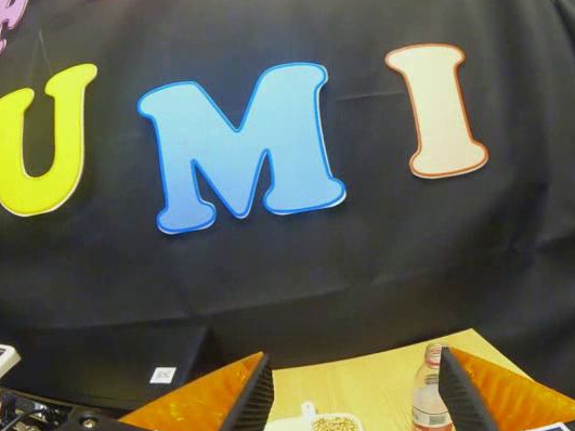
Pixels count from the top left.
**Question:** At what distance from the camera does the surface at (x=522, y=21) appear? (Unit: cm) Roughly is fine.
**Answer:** From where the picture was taken, the surface at (x=522, y=21) is about 50 cm away.

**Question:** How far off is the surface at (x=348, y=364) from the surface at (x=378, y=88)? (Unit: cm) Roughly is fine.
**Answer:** The surface at (x=348, y=364) lies at a distance from the surface at (x=378, y=88) of about 60 cm.

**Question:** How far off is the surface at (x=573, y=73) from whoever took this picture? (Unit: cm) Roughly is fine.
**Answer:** The surface at (x=573, y=73) has a depth from the camera of 49 cm.

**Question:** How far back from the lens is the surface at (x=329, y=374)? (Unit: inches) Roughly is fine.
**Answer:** From the viewpoint of this photo, the surface at (x=329, y=374) is 24 in away.

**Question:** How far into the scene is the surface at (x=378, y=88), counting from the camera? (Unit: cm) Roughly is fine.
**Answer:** The surface at (x=378, y=88) lies at roughly 55 cm from the camera.

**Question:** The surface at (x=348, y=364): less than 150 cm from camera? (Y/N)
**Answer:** Y.

